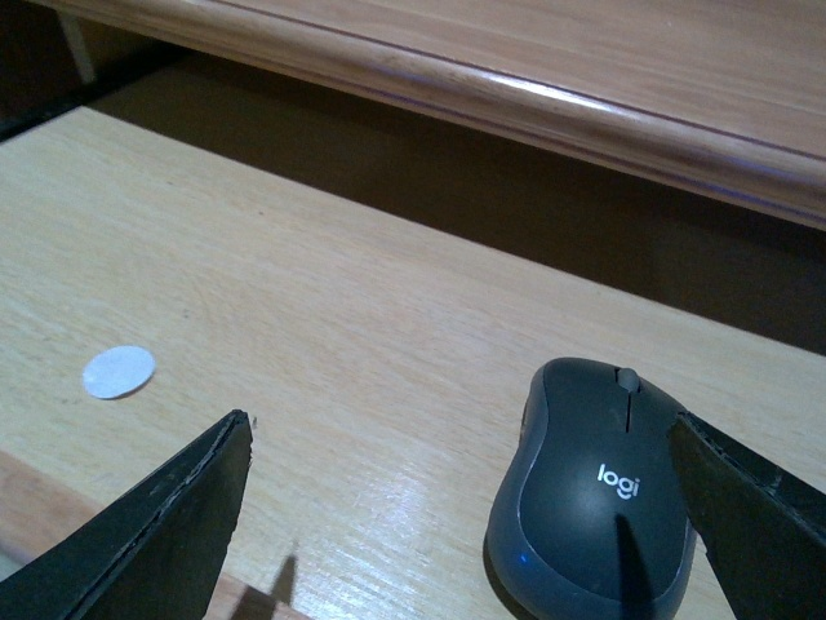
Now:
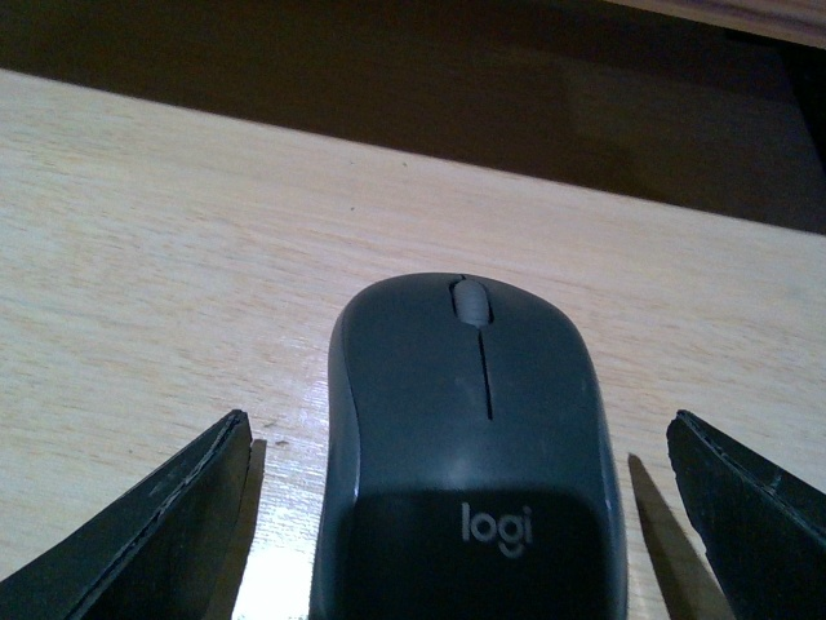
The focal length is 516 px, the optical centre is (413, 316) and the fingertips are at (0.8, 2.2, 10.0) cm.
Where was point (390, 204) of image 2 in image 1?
[590, 317]
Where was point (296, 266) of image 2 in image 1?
[529, 346]
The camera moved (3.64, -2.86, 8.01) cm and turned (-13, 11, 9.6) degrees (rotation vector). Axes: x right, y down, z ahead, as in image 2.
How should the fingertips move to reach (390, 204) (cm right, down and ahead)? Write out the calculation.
Match in image 1: (590, 317)
Lens distortion: small
Without the rotation = (590, 317) rotated by (13, -11, -9.6) degrees = (477, 179)
Shift in x = 477 - 390 = 87 px
Pixels from centre = 477 - 413 = 64 px
Depth = (focal length × move right - pixels from centre × move ahead) / shift = (516 × 3.64 - 64 × 8.01) / 87 = (1878.24 - 512.64) / 87 = 1365.6 / 87 = 15.7 cm
Right of the camera = (x - centre x) × depth / focal length = (390 - 413) × 15.7 / 516 = -0.7 cm
Down from the camera = (y - centre y) × depth / focal length = (204 - 316) × 15.7 / 516 = -3.4 cm
From the fingertips = (right, down, depth) - fingertips = (-0.7, -3.4, 15.7) - (0.8, 2.2, 10.0) = (-1.5, -5.6, 5.7) cm
Between the fingers? no
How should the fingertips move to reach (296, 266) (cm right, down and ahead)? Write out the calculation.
Match in image 1: (529, 346)
Lens distortion: small
Without the rotation = (529, 346) rotated by (13, -11, -9.6) degrees = (423, 217)
Shift in x = 423 - 296 = 127 px
Pixels from centre = 423 - 413 = 10 px
Depth = (focal length × move right - pixels from centre × move ahead) / shift = (516 × 3.64 - 10 × 8.01) / 127 = (1878.24 - 80.1) / 127 = 1798.14 / 127 = 14.2 cm
Right of the camera = (x - centre x) × depth / focal length = (296 - 413) × 14.2 / 516 = -3.2 cm
Down from the camera = (y - centre y) × depth / focal length = (266 - 316) × 14.2 / 516 = -1.4 cm
From the fingertips = (right, down, depth) - fingertips = (-3.2, -1.4, 14.2) - (0.8, 2.2, 10.0) = (-4.0, -3.6, 4.2) cm
Between the fingers? no
